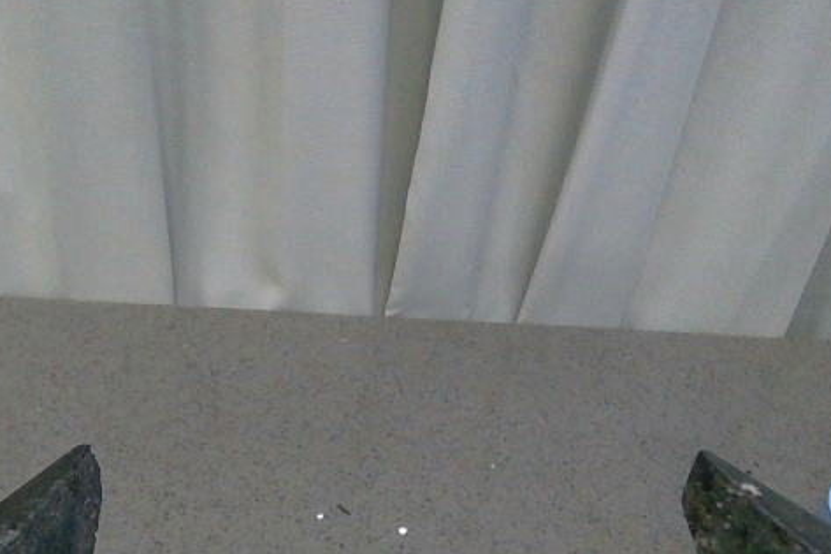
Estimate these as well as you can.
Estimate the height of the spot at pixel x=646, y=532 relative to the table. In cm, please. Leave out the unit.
0
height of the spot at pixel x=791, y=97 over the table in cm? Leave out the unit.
23
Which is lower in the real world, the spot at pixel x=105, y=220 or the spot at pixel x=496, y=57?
spot at pixel x=105, y=220
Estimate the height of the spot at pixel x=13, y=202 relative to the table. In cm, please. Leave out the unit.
10
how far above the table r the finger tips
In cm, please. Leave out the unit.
27
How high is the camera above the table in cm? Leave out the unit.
35
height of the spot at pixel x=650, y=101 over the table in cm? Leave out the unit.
22
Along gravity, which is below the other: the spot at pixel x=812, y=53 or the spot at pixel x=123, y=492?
spot at pixel x=123, y=492
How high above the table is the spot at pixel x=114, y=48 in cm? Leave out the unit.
23
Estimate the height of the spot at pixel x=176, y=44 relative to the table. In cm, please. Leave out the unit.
23
